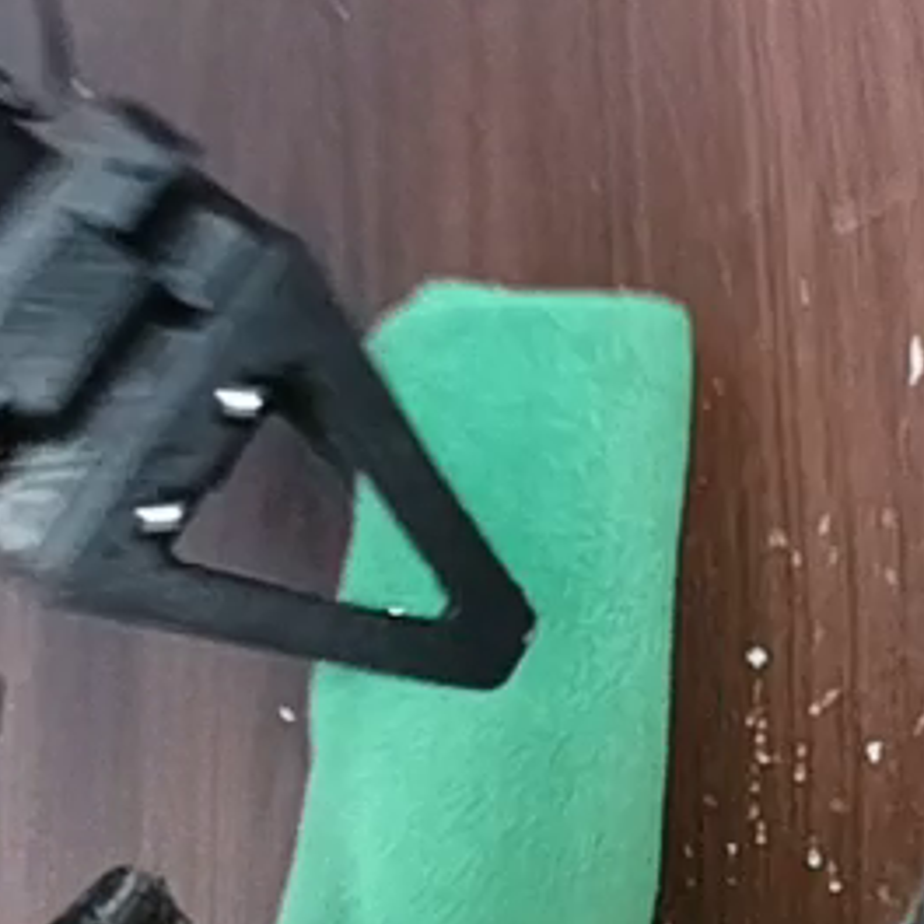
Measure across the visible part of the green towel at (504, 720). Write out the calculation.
Actual size ~ 6.3 cm
Opposite edges: (314, 691), (666, 746)
Size in the image = sqrt((666 - 314)**2 + (746 - 691)**2) = 356 px
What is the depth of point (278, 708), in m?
0.271
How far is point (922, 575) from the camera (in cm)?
20.1
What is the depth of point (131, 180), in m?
0.157
